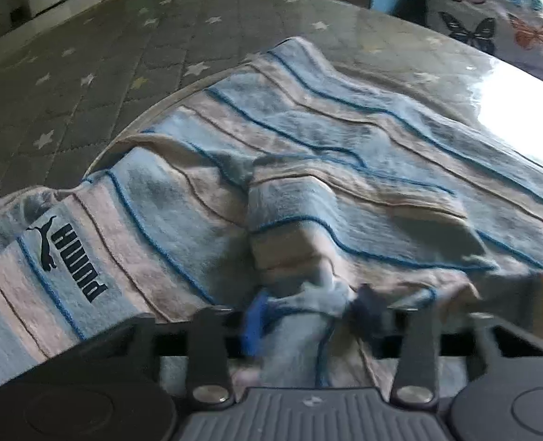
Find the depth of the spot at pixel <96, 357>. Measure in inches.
around 2.9 in

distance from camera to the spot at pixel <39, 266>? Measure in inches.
around 6.2 in

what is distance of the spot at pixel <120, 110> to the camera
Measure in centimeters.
around 26.2 cm

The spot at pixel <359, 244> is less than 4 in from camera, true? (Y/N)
N

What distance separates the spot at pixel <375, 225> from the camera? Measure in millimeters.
around 183 mm

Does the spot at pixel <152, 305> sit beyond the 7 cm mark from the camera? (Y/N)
Y

